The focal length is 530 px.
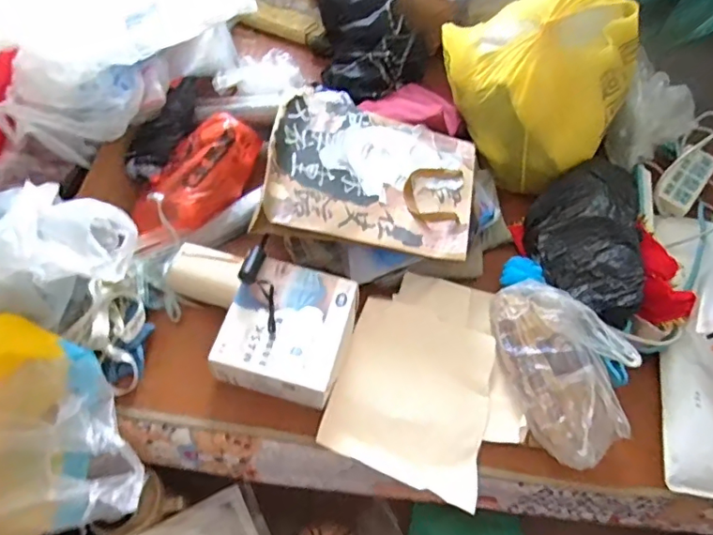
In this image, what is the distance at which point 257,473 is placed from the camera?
95.4cm

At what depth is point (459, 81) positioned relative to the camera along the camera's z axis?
118.7 centimetres

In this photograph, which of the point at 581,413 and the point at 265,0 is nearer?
the point at 581,413

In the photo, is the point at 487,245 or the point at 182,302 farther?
the point at 487,245

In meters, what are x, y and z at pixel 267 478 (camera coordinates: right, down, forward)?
(-0.163, 0.387, 0.970)

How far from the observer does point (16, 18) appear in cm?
102.2

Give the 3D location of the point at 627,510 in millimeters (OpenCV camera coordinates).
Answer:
(488, 437, 950)

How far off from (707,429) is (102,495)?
0.975 metres

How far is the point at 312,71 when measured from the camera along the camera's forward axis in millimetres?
1450

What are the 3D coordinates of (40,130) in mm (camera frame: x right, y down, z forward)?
(-564, -244, 942)

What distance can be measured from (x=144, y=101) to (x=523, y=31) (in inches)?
30.17

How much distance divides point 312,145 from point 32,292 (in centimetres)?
54.2

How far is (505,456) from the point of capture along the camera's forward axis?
0.917 meters

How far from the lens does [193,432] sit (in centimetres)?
88.1

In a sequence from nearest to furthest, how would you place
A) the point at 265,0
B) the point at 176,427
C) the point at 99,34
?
the point at 176,427, the point at 99,34, the point at 265,0

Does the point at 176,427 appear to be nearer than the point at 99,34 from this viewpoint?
Yes

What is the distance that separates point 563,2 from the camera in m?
1.037

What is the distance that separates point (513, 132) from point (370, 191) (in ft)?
1.084

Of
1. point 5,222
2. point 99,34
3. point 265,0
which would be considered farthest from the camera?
point 265,0

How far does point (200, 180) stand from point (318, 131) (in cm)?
24.9

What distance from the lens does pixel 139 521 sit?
39.73 inches

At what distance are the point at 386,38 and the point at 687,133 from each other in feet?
2.506

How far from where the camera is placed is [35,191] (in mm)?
754
